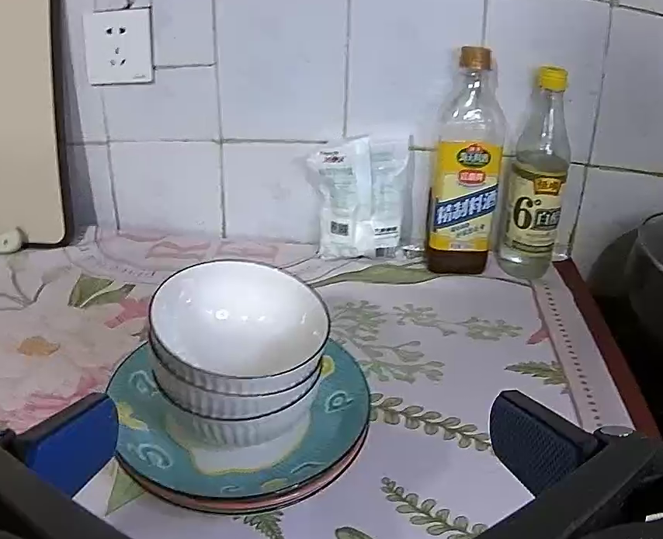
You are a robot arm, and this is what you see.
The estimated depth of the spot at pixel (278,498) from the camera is 0.357 m.
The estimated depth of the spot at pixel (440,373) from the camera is 0.526 m.
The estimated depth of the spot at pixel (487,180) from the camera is 0.623 m.
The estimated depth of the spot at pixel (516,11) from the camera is 0.583 m.
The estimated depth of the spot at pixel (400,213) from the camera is 0.680 m.
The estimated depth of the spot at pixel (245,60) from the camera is 0.636 m.
